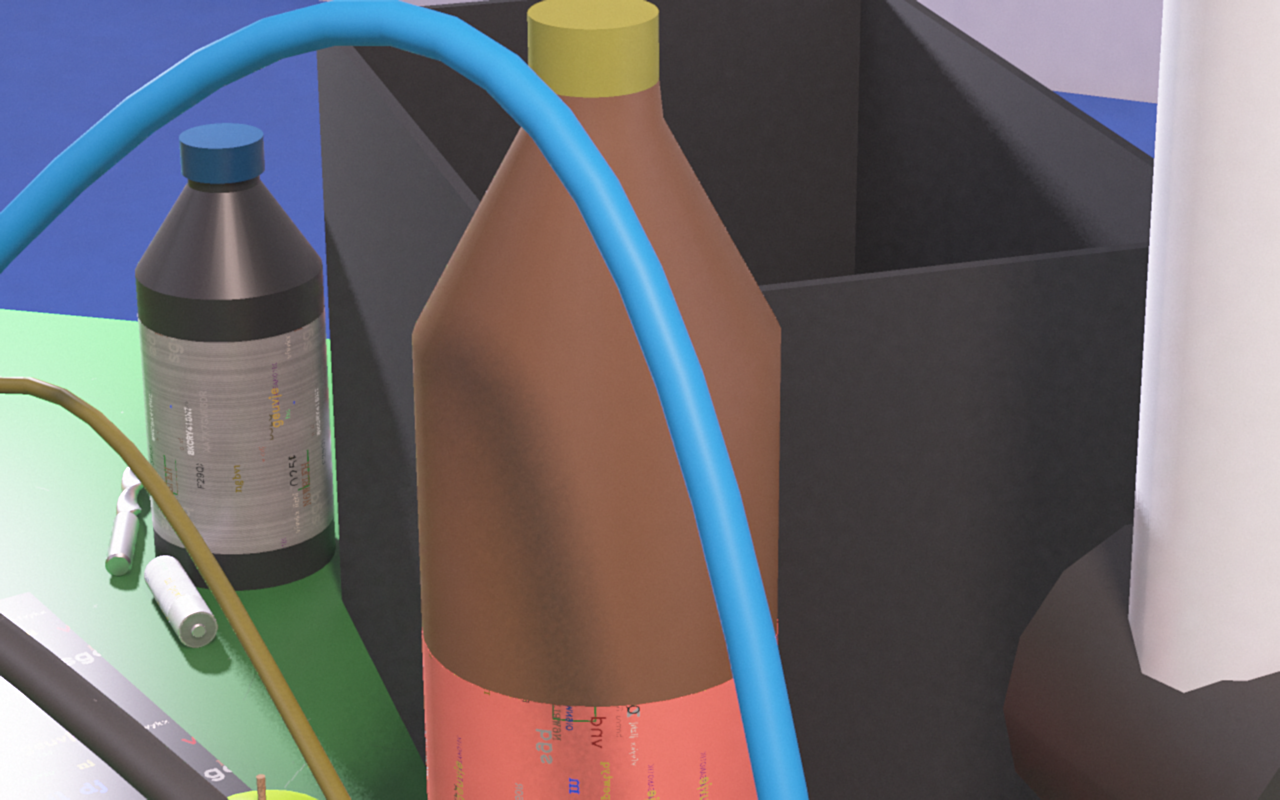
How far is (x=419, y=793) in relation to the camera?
1.01 metres

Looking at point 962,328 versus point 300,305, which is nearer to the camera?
point 962,328

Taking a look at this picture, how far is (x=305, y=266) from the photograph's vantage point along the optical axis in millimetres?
1123

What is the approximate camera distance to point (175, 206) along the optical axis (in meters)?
1.12

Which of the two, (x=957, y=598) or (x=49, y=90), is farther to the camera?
(x=49, y=90)

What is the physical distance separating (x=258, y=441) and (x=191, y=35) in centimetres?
337.6

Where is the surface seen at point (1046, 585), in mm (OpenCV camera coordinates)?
(113, 51, 864)

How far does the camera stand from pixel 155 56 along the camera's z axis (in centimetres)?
432.4

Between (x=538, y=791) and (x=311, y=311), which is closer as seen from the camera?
(x=538, y=791)

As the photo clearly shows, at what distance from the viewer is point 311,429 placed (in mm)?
1140

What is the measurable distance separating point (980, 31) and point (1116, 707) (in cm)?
351.1

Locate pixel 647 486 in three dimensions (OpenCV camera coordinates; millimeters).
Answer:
(2, 20, 713)

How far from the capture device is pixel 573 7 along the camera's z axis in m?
0.72

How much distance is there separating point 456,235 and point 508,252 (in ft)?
0.58

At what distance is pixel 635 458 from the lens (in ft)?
2.33

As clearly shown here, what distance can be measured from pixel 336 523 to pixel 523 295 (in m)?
0.51

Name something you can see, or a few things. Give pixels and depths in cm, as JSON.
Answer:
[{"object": "battery", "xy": [180, 602], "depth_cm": 110.7}]

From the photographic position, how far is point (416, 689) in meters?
1.02
